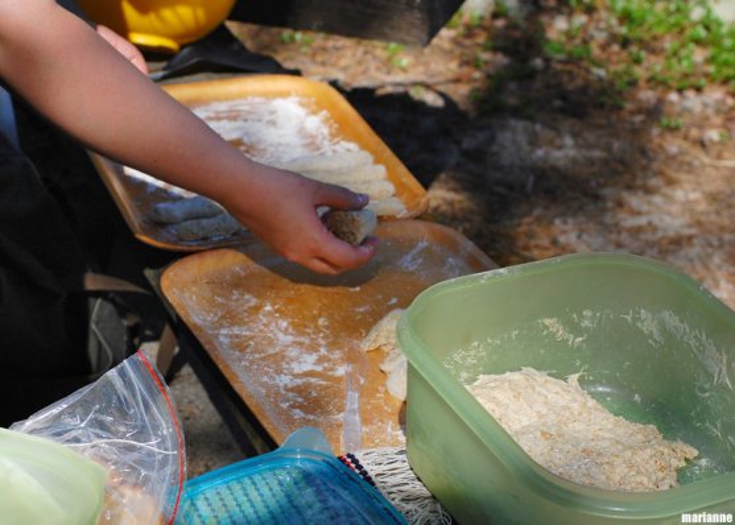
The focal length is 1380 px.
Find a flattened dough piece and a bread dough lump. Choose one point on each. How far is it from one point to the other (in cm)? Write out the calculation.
Flattened dough piece: at (392, 352), depth ≈ 129.1 cm
Bread dough lump: at (581, 434), depth ≈ 110.5 cm
Difference in the image plane ≈ 15.7 cm
Depth difference = 129.1 − 110.5 = 18.6 cm
Distance = √(difference in the image plane² + depth difference²) = √(15.7² + 18.6²) = 24.3 cm
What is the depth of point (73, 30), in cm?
112.9
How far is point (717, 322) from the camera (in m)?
1.118
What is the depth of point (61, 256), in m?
1.432
